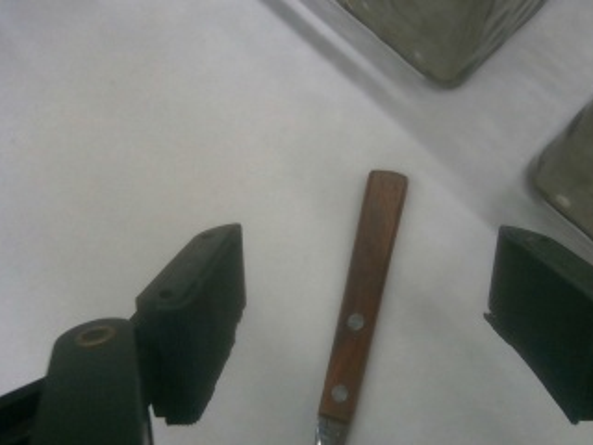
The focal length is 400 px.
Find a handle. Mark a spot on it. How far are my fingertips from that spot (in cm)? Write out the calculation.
Where the fingertips would meet: pixel (363, 246), depth: about 11.2 cm
Handle: pixel (360, 297), depth: about 15.6 cm
Ahead = object depth - fingertip depth = 15.6 - 11.2 = 4.4 cm
Right of the fingertips: about 0.2 cm
Down from the fingertips: about 2.2 cm
Distance = sqrt(ahead^2 + right^2 + down^2) = sqrt(4.4^2 + 0.2^2 + 2.2^2) = 4.9 cm
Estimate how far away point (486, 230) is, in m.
0.165
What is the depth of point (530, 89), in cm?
17.4
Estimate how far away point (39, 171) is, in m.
0.193
